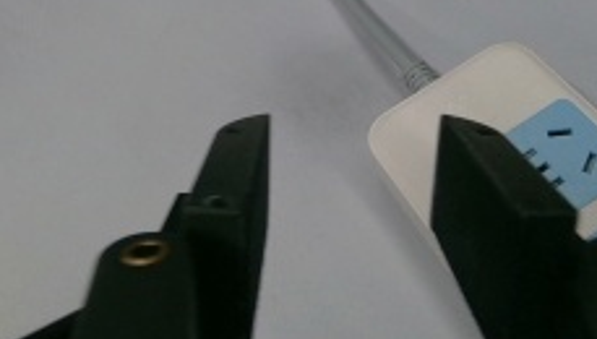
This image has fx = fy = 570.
Can you tell me whether the spot at (11, 173) or the strip seen at (473, 84) is closer to the camera?
The strip seen at (473, 84).

What distance is the spot at (449, 50) from the camera at?
9.6 inches.

Of the spot at (444, 45) and the spot at (447, 290), is the latter farther from the camera?
No.

depth check: the spot at (6, 139) vs the spot at (460, 43), which is farther
The spot at (6, 139).

How far off is the spot at (6, 147) from whoever took this picture?
11.6 inches.

